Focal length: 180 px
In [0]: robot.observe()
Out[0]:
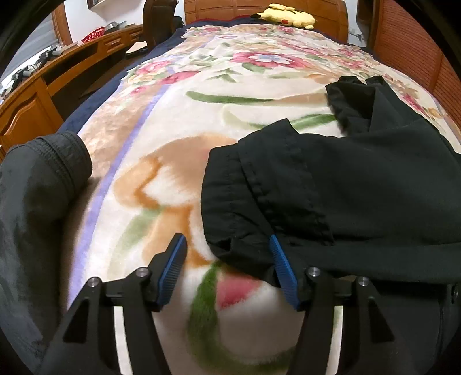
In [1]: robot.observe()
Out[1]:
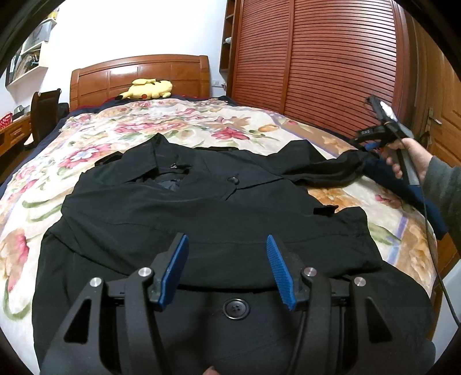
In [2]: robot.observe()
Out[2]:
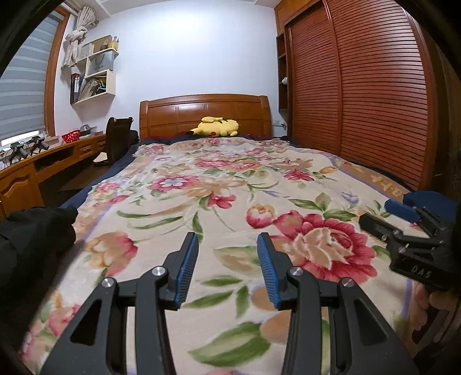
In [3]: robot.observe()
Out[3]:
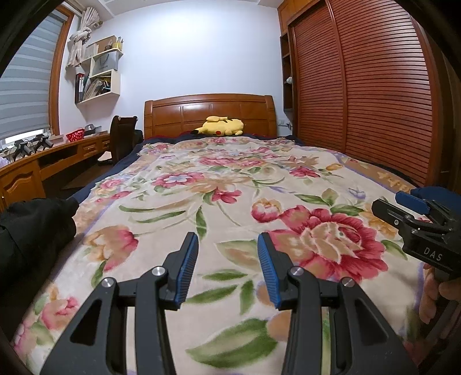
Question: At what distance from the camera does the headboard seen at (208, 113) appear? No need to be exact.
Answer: 1754 millimeters

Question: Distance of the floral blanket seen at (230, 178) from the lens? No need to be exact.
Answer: 681 millimeters

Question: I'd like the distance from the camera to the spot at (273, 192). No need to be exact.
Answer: 544 millimeters

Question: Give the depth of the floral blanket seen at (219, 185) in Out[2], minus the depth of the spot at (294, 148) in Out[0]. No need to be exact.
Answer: 558 millimeters

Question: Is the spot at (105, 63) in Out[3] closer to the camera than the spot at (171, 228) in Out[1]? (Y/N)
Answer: N

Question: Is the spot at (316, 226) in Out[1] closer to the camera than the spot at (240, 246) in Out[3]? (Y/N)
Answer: Y

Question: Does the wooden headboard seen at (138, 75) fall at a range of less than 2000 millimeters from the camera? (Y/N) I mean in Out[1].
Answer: Y

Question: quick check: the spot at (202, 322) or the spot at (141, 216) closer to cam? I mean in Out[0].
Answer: The spot at (202, 322)

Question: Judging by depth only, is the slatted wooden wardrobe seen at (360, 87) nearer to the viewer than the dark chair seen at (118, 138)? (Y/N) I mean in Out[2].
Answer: Y

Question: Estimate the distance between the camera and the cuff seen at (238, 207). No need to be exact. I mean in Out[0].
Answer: 111 millimeters

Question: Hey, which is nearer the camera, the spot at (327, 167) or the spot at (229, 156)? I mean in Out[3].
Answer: The spot at (327, 167)

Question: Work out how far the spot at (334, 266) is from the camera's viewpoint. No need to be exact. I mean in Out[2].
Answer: 270 millimeters

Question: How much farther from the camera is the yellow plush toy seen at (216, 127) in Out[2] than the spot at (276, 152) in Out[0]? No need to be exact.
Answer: 1497 millimeters

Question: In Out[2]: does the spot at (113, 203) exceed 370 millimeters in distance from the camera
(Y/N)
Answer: Y

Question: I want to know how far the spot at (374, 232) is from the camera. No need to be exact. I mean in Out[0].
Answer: 91 millimeters

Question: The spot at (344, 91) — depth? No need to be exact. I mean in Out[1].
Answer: 595 millimeters

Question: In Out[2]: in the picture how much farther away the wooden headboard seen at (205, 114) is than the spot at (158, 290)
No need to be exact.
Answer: 1689 millimeters

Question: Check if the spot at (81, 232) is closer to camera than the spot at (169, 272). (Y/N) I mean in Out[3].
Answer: N

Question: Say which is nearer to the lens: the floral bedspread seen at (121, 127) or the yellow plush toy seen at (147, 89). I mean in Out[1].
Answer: The floral bedspread

